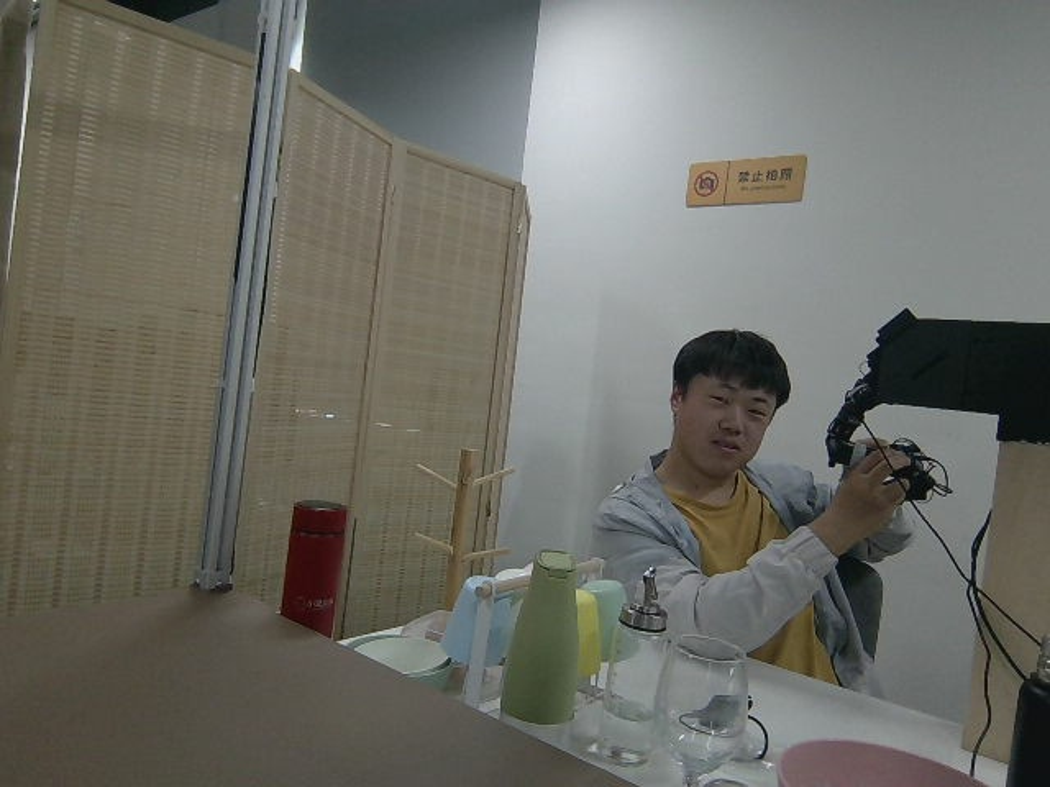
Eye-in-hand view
width (the wall sign): 0.5 ft
the wall sign maximum length: 1.3 ft
